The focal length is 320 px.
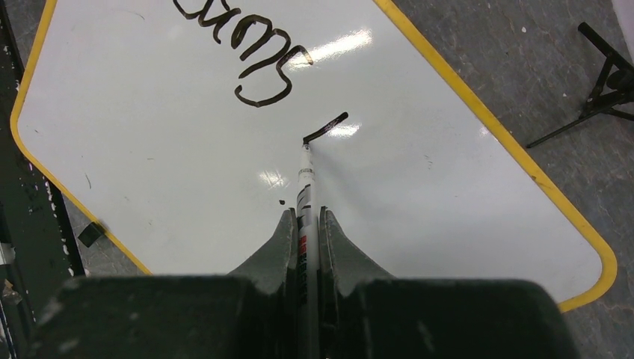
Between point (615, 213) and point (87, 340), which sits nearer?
point (87, 340)

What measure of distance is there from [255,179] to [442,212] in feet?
0.372

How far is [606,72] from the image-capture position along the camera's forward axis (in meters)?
0.390

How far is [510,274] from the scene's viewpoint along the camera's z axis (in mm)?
176

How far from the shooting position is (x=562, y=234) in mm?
164

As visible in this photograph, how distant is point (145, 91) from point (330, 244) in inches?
7.09

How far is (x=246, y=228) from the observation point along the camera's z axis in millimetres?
223

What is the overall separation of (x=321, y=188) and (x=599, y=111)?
1.197 ft

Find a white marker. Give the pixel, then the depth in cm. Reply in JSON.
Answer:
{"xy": [305, 176], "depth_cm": 16.1}

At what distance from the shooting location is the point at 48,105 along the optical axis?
0.796 feet

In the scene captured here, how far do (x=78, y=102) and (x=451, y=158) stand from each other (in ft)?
0.841

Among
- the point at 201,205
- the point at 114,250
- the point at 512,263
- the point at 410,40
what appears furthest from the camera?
the point at 114,250

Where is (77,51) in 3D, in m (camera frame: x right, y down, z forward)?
(-0.161, -0.087, 0.216)

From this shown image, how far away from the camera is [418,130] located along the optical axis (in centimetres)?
16.7

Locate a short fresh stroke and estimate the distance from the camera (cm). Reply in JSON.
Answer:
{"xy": [327, 127], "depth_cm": 18.0}

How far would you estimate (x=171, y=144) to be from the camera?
0.220m

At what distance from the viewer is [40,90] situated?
0.239 meters

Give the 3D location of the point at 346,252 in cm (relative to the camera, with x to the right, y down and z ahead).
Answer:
(0.9, 2.0, 9.2)

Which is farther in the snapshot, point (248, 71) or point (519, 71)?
point (519, 71)
